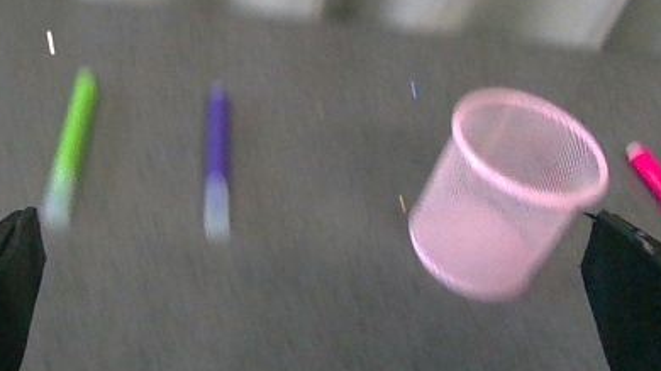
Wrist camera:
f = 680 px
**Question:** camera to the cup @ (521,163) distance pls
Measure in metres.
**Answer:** roughly 0.437 m

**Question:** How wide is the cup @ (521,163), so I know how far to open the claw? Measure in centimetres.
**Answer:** roughly 8.0 cm

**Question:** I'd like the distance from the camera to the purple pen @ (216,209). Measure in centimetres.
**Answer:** roughly 44.5 cm

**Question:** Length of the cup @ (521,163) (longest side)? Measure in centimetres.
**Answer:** roughly 13.1 cm

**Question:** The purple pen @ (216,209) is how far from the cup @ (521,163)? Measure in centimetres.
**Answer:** roughly 20.1 cm

